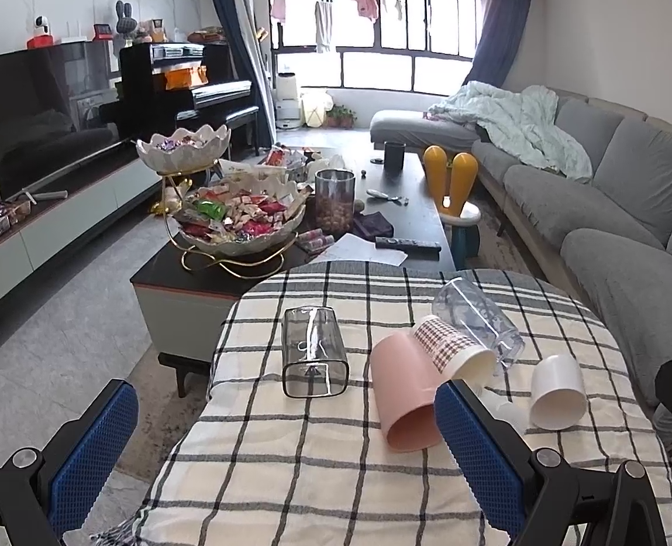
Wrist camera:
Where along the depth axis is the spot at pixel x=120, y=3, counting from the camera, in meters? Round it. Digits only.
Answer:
1.59
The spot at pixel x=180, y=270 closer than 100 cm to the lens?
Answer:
Yes
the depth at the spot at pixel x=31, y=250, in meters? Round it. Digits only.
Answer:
1.07
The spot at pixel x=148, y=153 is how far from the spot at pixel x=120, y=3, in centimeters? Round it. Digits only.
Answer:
217
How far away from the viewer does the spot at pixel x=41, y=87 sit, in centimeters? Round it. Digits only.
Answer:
115
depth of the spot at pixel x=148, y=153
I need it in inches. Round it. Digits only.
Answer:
23
